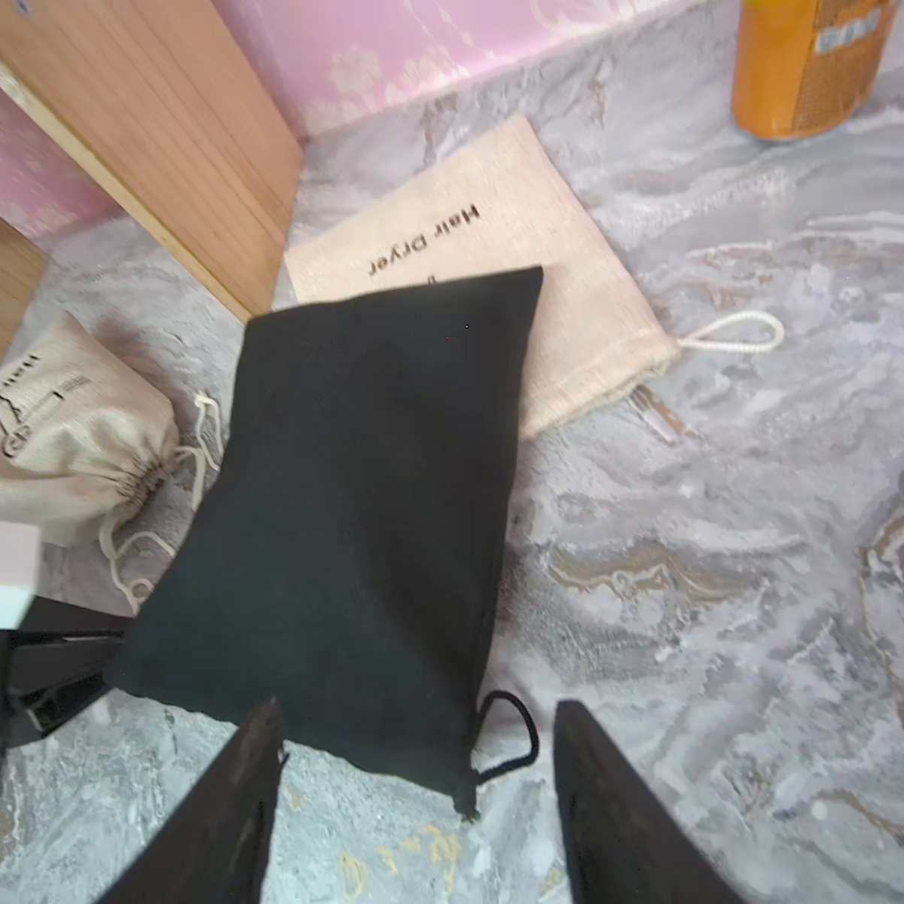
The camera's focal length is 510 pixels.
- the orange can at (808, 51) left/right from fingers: 18.9 cm right
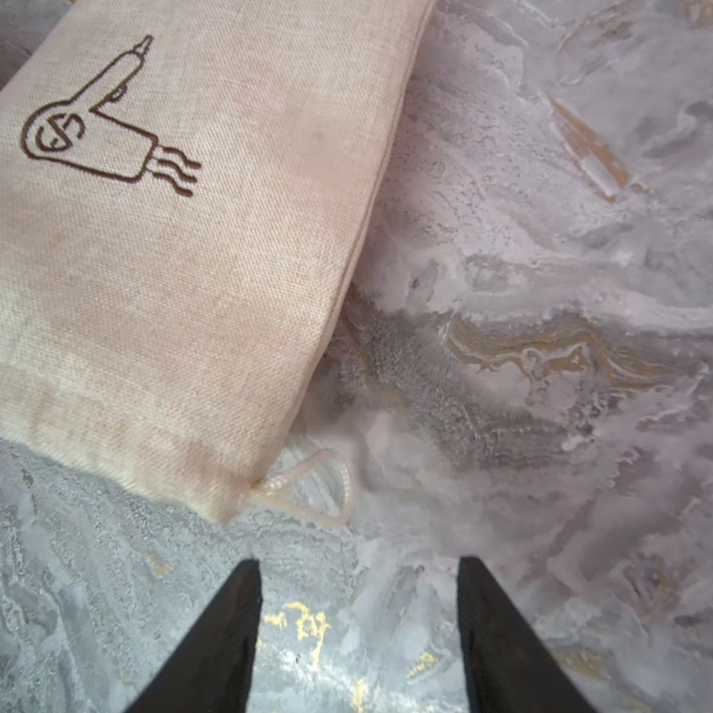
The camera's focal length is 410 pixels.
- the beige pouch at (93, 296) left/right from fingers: 8.9 cm left
